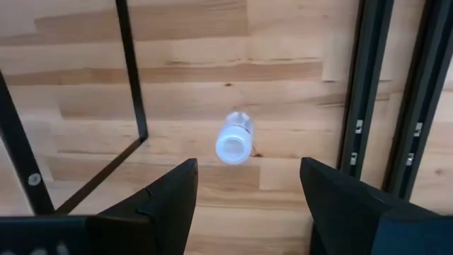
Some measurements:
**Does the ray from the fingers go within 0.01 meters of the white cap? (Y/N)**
N.

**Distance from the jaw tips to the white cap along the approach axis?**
0.087 meters.

